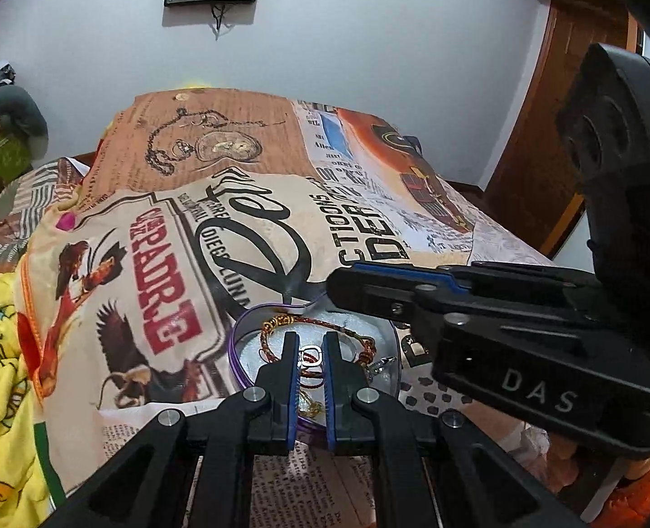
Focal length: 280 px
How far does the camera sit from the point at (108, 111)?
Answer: Roughly 88.5 centimetres.
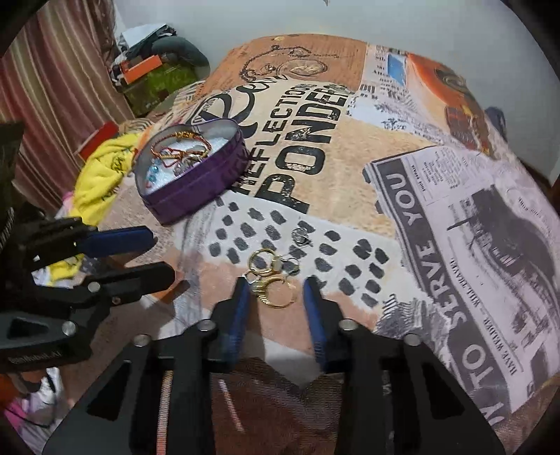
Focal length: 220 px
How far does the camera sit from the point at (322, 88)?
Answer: Roughly 23.4 centimetres.
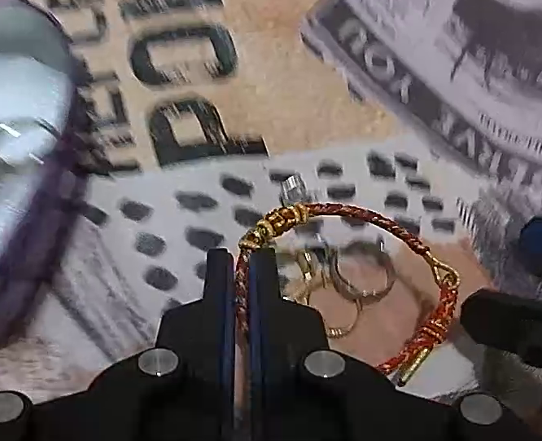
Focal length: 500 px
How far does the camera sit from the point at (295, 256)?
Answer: Roughly 16.3 centimetres.
